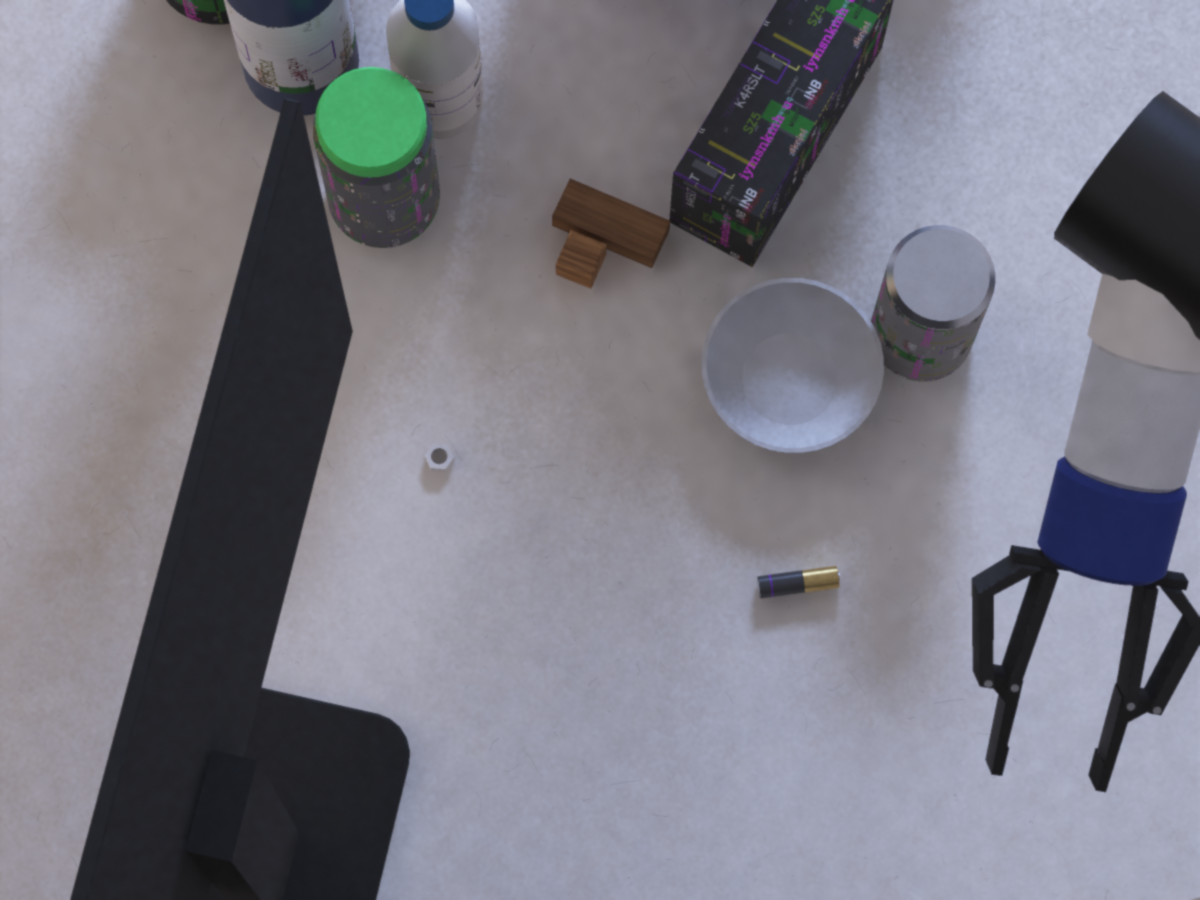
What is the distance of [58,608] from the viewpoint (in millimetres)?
2040

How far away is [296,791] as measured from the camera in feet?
6.57

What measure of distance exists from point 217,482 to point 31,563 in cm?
50.5

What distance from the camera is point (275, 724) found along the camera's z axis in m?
2.01

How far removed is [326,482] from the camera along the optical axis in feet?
6.76

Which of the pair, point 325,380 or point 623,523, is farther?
point 623,523

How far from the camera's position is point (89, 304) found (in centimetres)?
209.1

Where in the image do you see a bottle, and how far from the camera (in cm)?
(439,59), 200.2 cm

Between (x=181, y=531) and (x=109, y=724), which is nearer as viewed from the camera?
(x=181, y=531)

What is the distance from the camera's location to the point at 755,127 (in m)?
2.02

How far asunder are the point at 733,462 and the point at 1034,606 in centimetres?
33.9

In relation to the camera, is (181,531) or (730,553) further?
(730,553)

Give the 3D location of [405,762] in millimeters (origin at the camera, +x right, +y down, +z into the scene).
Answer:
(-119, 191, 2007)

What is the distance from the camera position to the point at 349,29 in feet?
6.75

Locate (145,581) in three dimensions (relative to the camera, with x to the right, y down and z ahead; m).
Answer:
(-0.283, 0.082, 2.045)

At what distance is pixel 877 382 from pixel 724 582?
0.515 ft

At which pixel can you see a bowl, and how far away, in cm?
(792,365), 207.9 cm

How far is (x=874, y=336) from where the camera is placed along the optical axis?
6.727 ft

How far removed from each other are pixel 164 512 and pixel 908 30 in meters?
0.57
